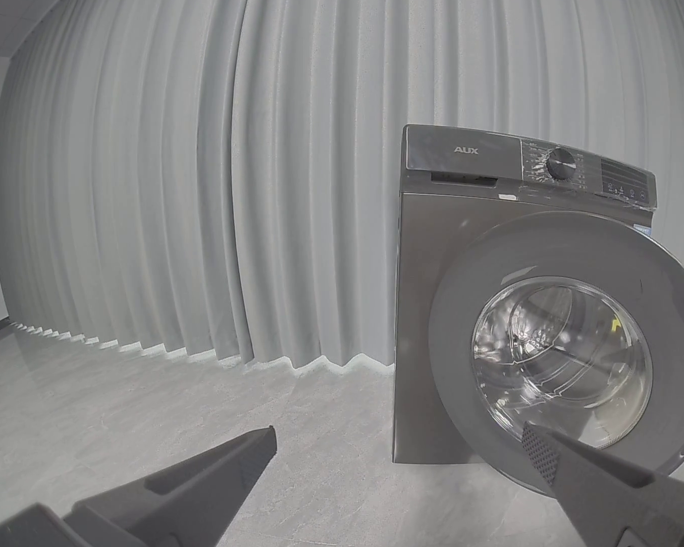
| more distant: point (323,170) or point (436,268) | point (323,170) |
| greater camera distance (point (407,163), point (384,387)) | point (384,387) |
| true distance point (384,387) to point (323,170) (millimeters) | 878 |
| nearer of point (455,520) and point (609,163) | point (609,163) |
